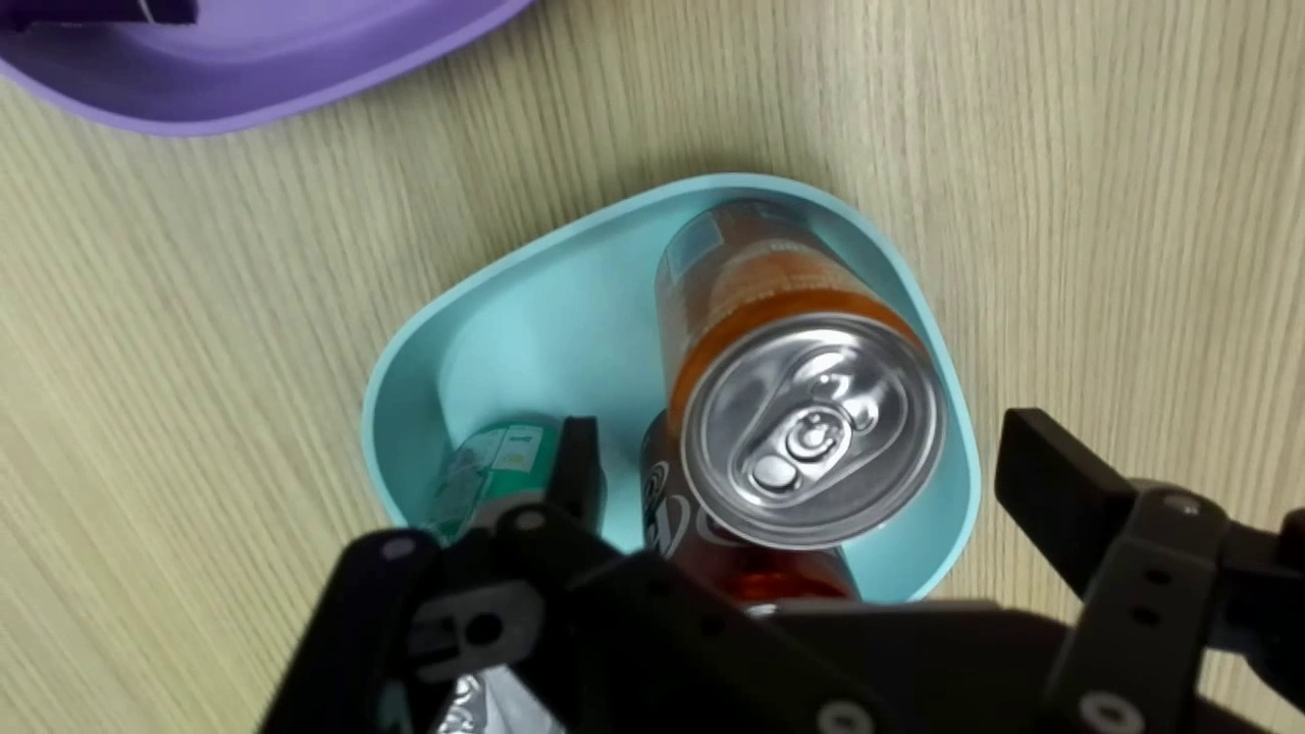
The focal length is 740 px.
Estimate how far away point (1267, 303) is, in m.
0.26
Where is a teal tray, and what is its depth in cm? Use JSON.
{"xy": [532, 343], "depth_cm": 25.3}
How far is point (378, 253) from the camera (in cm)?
24.1
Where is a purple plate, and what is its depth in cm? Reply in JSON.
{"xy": [278, 57], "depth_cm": 21.2}
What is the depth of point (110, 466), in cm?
27.2
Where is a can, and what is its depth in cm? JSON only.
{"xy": [803, 385], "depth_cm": 14.7}
